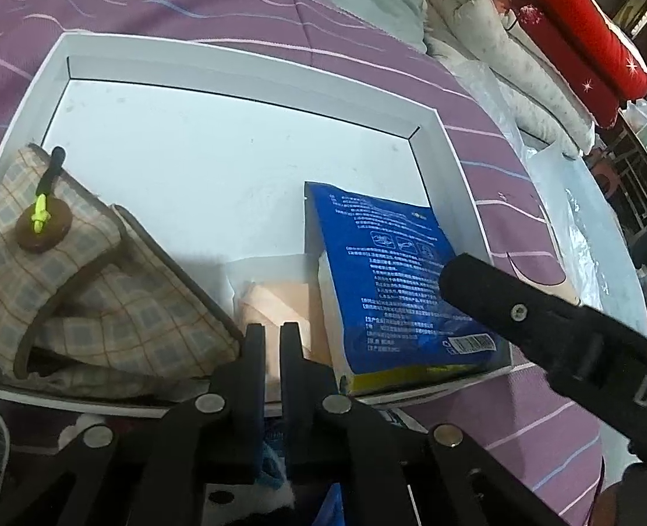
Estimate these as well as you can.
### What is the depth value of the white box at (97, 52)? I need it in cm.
About 15.2 cm.

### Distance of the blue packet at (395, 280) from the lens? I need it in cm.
About 17.2 cm.

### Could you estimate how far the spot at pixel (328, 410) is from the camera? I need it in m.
About 0.079 m.

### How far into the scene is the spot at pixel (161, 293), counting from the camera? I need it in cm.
About 11.4 cm.

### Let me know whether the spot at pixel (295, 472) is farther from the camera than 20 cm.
Nope.

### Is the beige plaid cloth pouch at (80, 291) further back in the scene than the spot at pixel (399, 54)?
Nope.

